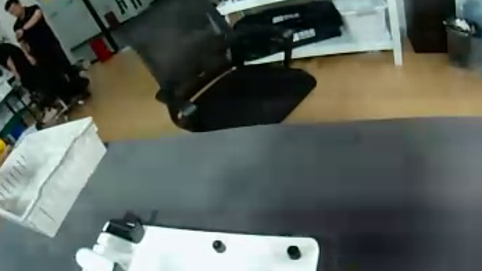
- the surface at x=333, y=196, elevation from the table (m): 0.00
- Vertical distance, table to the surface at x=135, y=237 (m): 0.02
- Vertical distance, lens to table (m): 0.26
